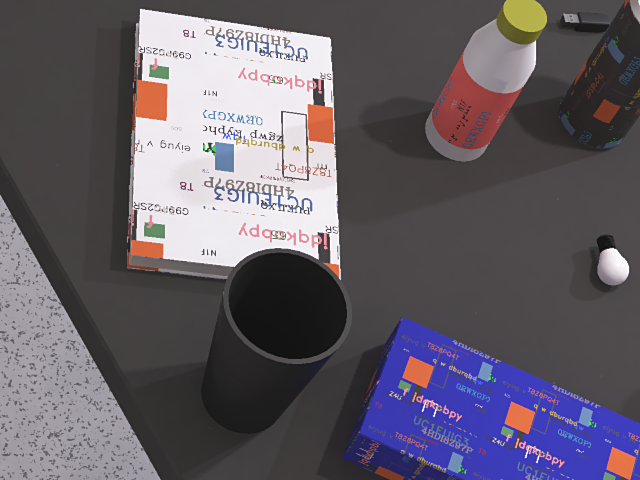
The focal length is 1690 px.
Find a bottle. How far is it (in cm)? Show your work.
Position in the image: (486, 81)
Opposite edges: (459, 61), (518, 94)
Size in the image = √((518 - 459)² + (94 - 61)²) = 68 px
Actual size ≈ 4.5 cm
Depth = focal length × actual size / size in the image = 1690 × 4.5 / 68 = 111.8 cm
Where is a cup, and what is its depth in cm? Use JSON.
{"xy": [278, 322], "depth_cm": 101.9}
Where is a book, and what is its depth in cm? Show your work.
Position in the image: (229, 146)
Opposite edges: (131, 142), (334, 150)
Size in the image = √((334 - 131)² + (150 - 142)²) = 203 px
Actual size ≈ 13.8 cm
Depth = focal length × actual size / size in the image = 1690 × 13.8 / 203 = 114.9 cm
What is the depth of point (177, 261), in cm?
106.7
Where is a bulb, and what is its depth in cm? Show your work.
Position in the image: (611, 262)
Opposite edges: (599, 259), (624, 259)
Size in the image = 624 - 599 = 25 px
Actual size ≈ 1.7 cm
Depth = focal length × actual size / size in the image = 1690 × 1.7 / 25 = 114.9 cm
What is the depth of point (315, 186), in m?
1.121
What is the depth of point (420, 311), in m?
1.111
